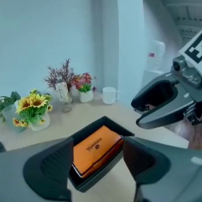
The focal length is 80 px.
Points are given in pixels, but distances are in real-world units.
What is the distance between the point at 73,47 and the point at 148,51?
112.7 centimetres

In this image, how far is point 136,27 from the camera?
76.8 centimetres

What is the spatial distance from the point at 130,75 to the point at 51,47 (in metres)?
0.944

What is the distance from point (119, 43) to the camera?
2.417 ft

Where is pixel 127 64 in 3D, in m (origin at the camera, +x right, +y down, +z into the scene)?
(0.315, -0.431, 0.917)

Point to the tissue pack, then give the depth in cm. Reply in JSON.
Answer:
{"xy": [95, 148], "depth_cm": 21.0}

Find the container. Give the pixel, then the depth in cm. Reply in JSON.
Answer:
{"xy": [107, 120], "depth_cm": 30.4}

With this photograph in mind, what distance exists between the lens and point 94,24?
0.724 metres

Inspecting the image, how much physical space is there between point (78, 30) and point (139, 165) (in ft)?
3.315

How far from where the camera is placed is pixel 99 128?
30.3cm

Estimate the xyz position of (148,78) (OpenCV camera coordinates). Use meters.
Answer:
(0.789, -0.363, 1.257)

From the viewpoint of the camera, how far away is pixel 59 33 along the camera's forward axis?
59.2 centimetres

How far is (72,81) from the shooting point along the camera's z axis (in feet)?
1.579

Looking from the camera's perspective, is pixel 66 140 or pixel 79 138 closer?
pixel 66 140

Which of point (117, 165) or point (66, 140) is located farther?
point (117, 165)

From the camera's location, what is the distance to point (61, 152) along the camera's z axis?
0.062 m

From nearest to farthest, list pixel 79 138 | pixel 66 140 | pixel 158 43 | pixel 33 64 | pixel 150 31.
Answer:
1. pixel 66 140
2. pixel 79 138
3. pixel 33 64
4. pixel 158 43
5. pixel 150 31

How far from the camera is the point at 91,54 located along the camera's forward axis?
2.851 feet

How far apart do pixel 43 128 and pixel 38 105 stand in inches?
4.97
